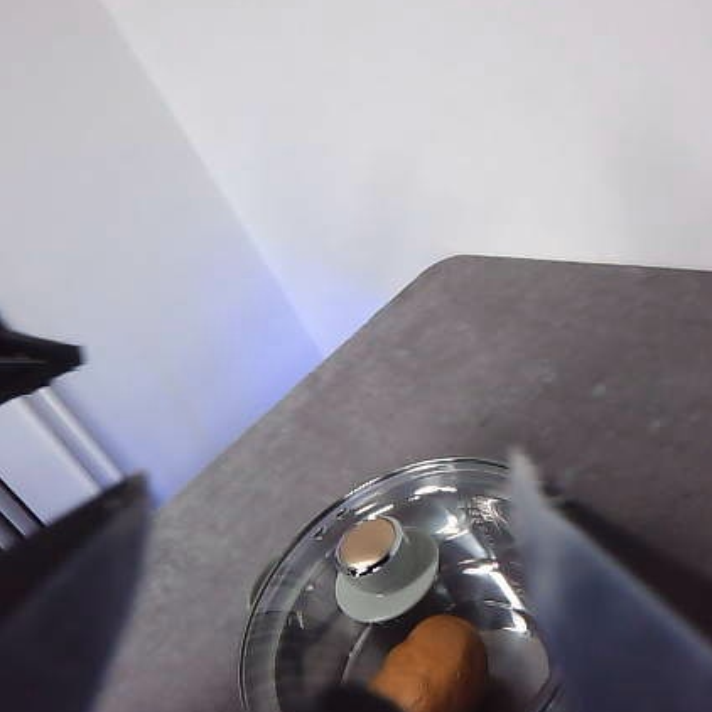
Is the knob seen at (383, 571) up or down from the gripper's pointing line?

down

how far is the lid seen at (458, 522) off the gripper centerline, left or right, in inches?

3.5 right

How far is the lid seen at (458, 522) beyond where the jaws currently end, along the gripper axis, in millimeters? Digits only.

349

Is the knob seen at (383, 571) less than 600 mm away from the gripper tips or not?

yes

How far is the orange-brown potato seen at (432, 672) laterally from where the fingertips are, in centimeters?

6.1 right

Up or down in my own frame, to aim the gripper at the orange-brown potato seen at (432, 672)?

down

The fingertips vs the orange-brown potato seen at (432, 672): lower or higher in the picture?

higher

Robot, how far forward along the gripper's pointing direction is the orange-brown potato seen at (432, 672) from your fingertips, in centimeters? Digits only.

25.1

